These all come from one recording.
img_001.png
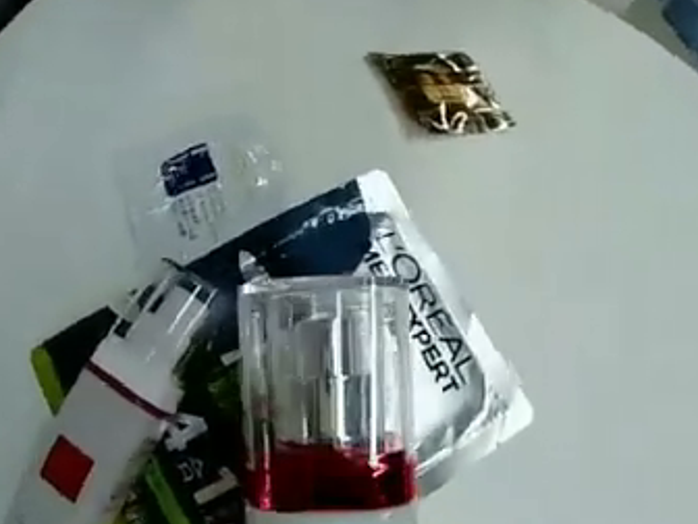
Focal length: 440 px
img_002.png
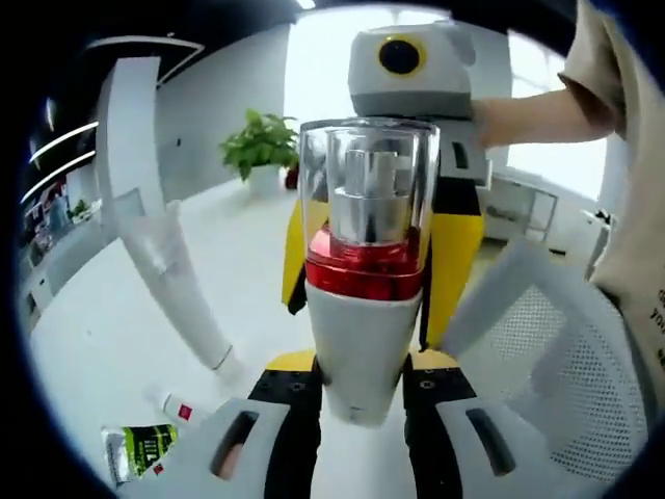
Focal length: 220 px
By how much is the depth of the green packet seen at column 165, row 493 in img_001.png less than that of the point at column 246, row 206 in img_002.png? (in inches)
23.2 inches
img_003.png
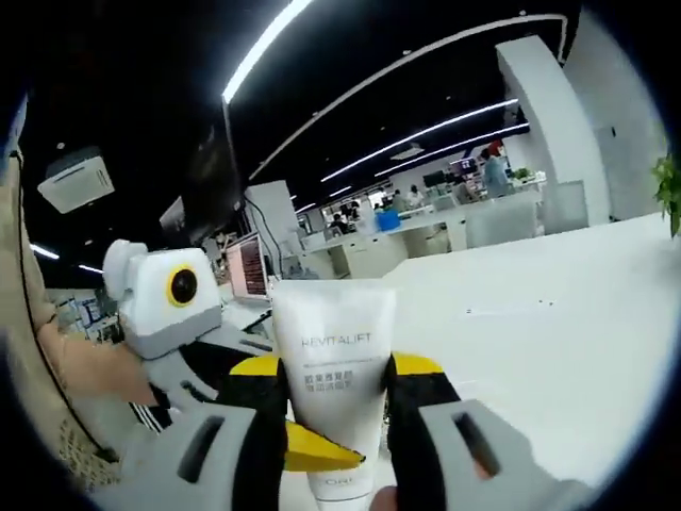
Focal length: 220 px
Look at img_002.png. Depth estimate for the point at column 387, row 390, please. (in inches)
3.3 inches
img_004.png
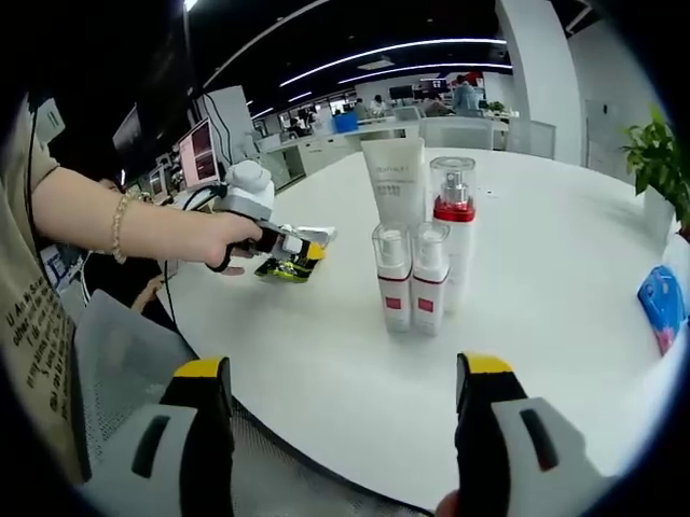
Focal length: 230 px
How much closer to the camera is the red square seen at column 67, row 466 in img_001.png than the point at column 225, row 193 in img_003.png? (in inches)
16.9 inches
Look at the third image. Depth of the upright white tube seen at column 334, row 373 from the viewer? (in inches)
3.5 inches
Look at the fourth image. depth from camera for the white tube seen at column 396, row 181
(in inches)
7.4 inches
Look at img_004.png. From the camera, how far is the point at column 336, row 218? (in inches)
20.0 inches
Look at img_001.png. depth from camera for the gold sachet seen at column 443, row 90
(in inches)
8.5 inches
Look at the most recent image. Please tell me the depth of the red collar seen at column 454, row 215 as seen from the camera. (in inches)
6.7 inches
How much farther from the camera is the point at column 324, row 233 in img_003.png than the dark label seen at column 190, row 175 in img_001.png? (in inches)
152.7 inches
